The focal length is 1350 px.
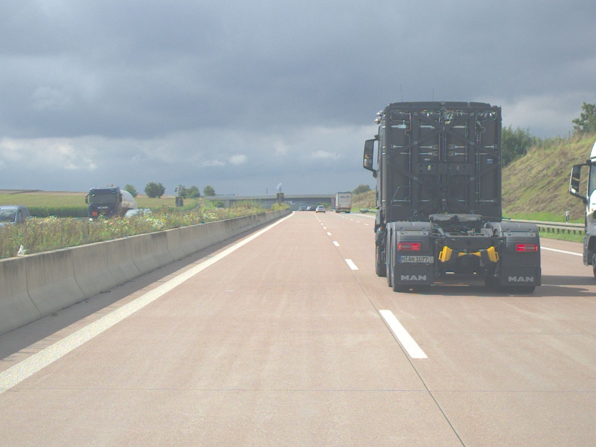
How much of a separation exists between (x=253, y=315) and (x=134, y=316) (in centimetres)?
162

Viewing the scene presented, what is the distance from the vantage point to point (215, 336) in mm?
15549

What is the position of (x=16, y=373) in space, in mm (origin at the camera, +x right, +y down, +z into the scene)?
(-2506, 1325, 12043)

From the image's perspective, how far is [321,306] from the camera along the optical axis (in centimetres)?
1998

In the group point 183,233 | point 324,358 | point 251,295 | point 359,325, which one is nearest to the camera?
point 324,358

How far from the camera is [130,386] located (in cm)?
1123

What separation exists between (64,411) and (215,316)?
27.7ft

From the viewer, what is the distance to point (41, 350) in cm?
1398

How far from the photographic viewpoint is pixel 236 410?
32.4ft

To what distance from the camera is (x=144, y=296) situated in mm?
21733

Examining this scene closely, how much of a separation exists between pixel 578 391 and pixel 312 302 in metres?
10.1

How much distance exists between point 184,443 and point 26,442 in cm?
100

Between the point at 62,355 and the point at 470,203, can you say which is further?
the point at 470,203

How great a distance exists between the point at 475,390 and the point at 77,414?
3.36 meters

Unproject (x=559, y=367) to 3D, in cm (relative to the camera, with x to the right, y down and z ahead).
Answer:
(248, 136, 1281)

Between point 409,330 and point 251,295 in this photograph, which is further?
point 251,295

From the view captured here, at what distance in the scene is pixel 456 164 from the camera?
25609mm

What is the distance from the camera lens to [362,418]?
31.6 ft

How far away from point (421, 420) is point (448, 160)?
16374mm

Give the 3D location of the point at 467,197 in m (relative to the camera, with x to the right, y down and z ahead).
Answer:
(3.21, -0.50, 25.61)

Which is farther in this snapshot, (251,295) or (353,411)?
(251,295)

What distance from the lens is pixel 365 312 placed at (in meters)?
19.1

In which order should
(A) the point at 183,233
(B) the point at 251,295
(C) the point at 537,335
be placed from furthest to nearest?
(A) the point at 183,233, (B) the point at 251,295, (C) the point at 537,335
